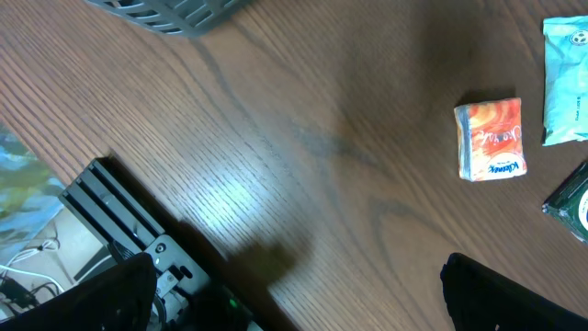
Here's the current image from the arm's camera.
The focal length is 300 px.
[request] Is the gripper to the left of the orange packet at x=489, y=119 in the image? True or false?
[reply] True
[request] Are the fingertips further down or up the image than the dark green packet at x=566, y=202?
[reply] Down
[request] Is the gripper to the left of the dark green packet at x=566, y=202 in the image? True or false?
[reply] True
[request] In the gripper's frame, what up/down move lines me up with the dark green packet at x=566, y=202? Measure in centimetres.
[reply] Down by 8.6 centimetres
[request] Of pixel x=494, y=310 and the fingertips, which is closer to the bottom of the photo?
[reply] Pixel x=494, y=310
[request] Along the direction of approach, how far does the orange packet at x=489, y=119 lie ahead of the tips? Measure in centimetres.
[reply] Roughly 19.0 centimetres
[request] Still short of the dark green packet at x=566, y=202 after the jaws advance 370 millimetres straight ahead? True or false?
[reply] False
